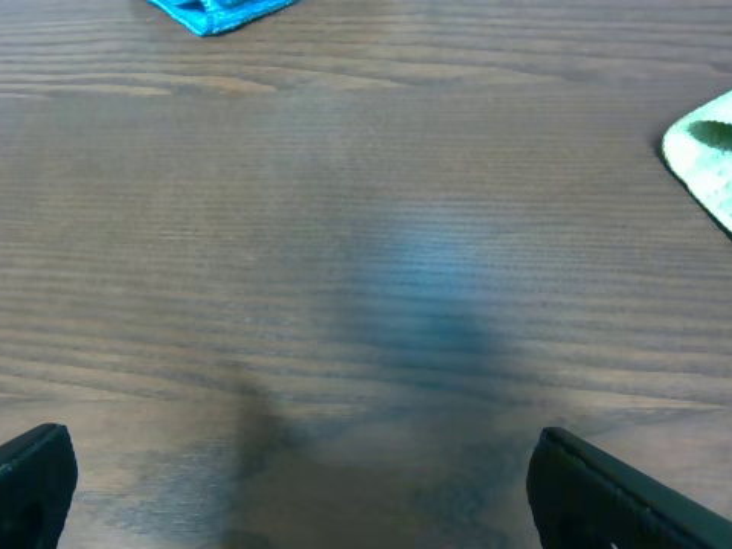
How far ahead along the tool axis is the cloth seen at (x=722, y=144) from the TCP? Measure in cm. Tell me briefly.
About 15.9 centimetres.
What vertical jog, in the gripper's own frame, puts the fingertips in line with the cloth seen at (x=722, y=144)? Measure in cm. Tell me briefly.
Should be 2.7 centimetres up.
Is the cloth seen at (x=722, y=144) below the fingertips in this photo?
No.
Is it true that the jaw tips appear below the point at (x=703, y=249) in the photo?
Yes.
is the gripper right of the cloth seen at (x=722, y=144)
no
